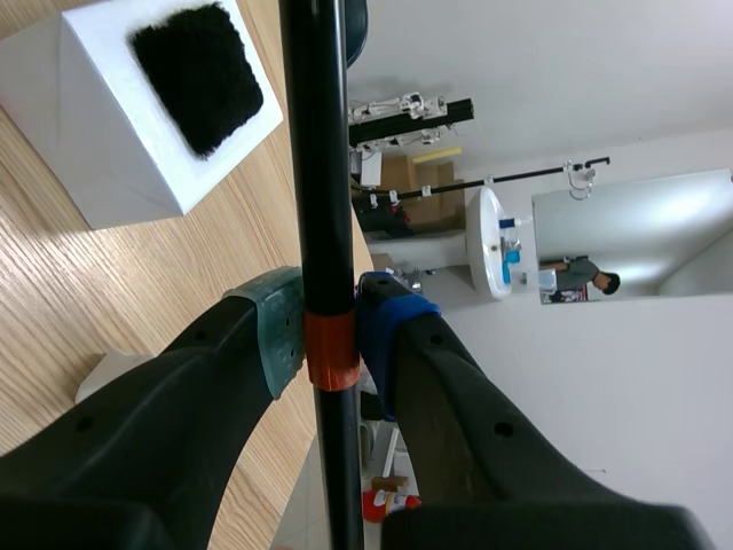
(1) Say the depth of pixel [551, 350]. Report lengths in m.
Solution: About 2.30 m.
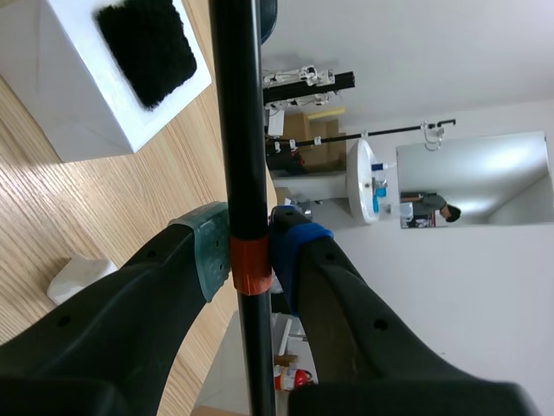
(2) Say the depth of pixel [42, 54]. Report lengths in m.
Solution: About 0.22 m.
